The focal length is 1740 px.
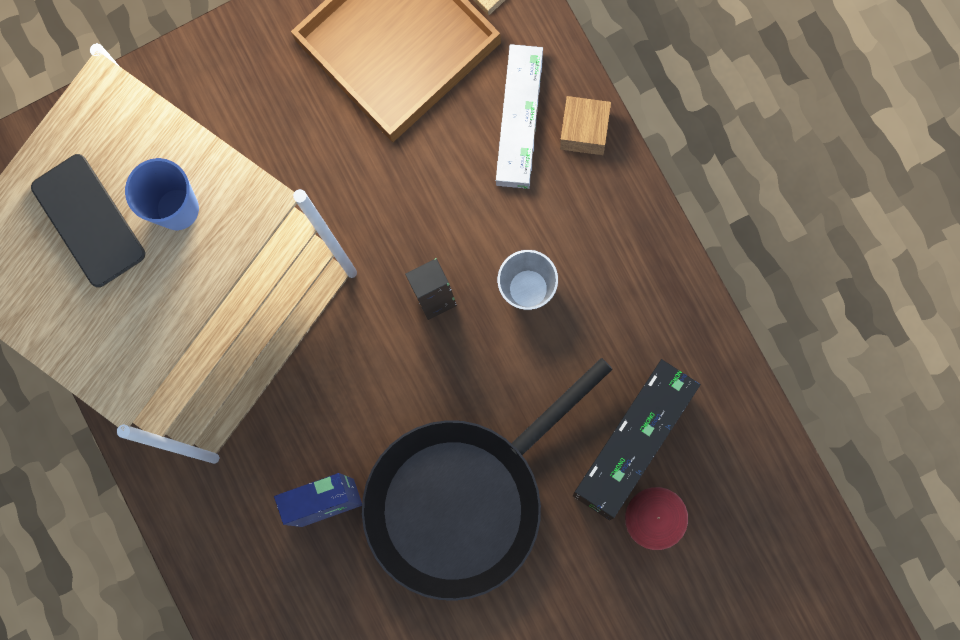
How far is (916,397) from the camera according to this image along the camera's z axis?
3.13 m

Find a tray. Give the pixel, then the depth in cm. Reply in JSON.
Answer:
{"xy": [396, 52], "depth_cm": 246.0}

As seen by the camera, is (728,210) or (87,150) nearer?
(87,150)

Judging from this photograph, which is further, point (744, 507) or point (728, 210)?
point (728, 210)

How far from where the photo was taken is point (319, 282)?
2.41m

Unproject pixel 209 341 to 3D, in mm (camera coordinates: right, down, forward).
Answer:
(-320, 25, 2062)

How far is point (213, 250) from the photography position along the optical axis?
1.90m

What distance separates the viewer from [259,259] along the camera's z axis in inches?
81.61

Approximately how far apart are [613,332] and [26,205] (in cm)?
84.8

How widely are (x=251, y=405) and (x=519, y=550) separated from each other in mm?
418

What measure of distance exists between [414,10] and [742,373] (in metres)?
0.69

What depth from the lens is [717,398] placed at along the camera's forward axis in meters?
2.38

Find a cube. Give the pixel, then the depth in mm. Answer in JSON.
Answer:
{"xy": [585, 125], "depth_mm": 2376}

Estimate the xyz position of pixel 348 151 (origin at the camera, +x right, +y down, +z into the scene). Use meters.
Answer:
(-0.185, -0.237, 2.447)

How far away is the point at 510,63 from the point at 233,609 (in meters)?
0.84

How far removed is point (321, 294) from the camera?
241.0cm

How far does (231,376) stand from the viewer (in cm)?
222.7

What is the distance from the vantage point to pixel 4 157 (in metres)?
2.46

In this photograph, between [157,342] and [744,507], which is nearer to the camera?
[157,342]
